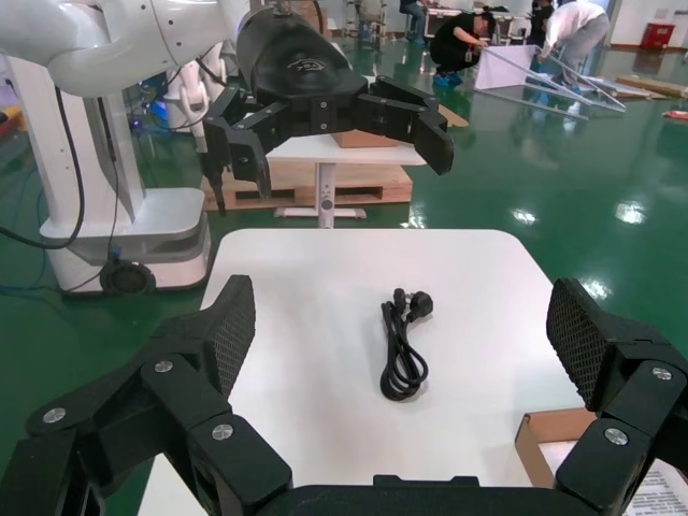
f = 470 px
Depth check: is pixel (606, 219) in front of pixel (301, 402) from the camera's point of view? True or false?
False.

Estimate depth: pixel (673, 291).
1.82 m.

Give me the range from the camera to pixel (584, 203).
2.43 m.

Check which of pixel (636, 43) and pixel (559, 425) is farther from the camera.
Pixel (636, 43).

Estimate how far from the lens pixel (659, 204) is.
2.40 m.

